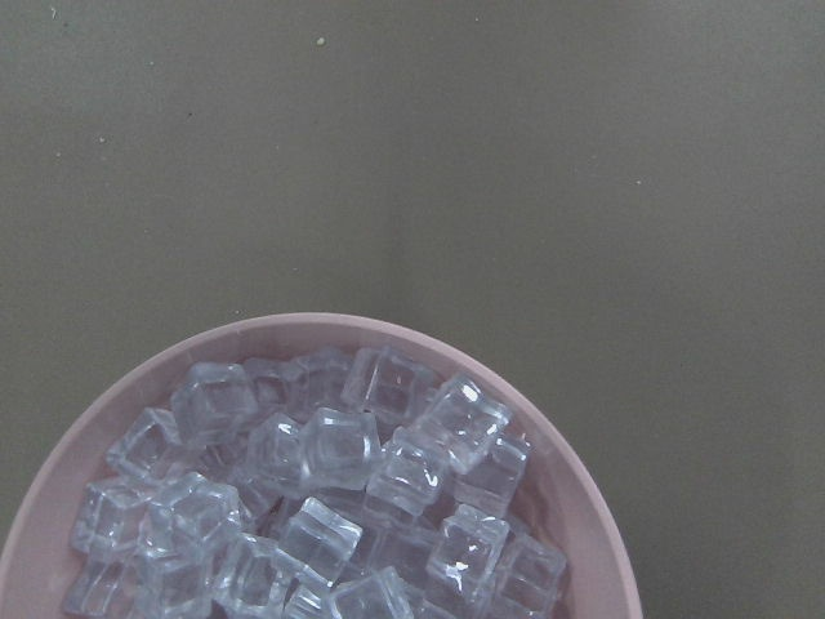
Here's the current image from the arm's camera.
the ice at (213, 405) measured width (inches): 1.0
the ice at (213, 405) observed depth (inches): 8.1
